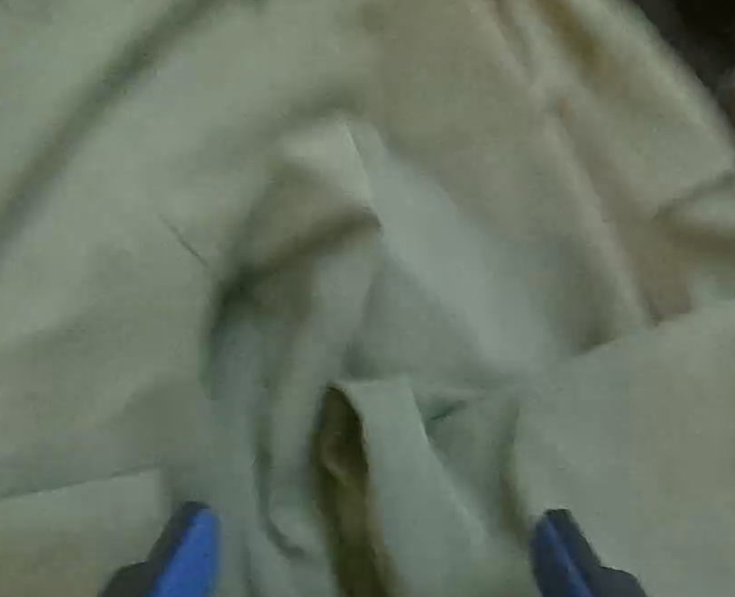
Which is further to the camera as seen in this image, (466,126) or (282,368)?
(466,126)

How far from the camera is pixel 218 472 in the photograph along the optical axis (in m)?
0.144

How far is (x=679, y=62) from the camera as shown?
0.779 ft

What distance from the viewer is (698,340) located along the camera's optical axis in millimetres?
173

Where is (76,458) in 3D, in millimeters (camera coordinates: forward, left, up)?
(135, 82, -42)

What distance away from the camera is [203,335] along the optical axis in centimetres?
16.1

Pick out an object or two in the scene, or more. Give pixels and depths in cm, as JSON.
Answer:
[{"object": "green pants", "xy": [81, 227], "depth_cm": 17.2}]

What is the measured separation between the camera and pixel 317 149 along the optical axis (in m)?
0.193

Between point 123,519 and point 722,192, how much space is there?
262 millimetres

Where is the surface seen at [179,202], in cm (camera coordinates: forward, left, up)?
(17.5, 6.2, 3.3)

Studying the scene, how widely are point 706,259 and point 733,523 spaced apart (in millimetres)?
110

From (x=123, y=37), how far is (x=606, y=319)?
234 mm

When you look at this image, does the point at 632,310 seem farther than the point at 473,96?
No

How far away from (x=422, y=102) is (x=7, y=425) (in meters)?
0.198

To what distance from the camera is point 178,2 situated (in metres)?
0.232

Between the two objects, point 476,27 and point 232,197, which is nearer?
point 232,197

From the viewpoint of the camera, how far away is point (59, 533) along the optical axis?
120 mm

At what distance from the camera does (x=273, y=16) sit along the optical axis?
0.233m
